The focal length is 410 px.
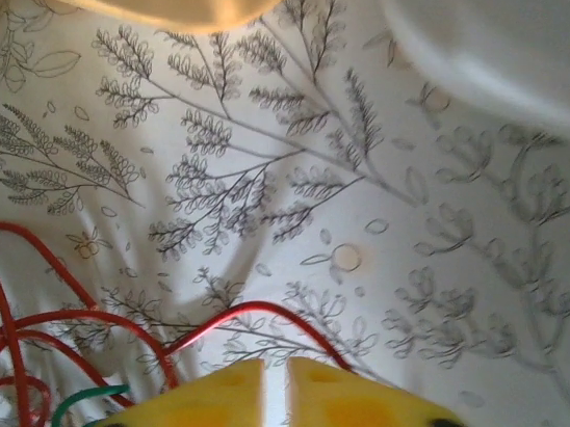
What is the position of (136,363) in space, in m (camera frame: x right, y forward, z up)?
(-0.056, 0.149, -0.056)

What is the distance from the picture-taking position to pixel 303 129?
130 mm

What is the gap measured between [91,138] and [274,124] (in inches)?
2.68

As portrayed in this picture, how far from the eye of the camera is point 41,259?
15.4cm

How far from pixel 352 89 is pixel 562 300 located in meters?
0.09

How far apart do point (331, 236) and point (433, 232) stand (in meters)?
0.03

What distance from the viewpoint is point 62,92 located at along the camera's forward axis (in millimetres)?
146

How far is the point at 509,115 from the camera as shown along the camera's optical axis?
0.388 ft

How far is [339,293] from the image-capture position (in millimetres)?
132

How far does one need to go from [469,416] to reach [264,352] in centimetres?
6.8

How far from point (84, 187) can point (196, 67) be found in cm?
6.0

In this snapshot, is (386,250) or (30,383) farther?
(30,383)

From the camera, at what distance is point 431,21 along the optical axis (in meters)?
0.12

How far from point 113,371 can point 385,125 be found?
133mm

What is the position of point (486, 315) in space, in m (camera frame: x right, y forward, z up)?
(0.061, 0.124, -0.031)

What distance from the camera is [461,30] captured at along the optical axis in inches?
4.46

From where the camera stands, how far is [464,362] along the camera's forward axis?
0.414ft

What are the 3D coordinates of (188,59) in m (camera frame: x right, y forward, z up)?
(-0.032, 0.135, 0.051)

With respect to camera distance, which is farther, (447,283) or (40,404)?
(40,404)

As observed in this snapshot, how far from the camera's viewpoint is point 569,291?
119 millimetres

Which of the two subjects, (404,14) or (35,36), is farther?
(35,36)
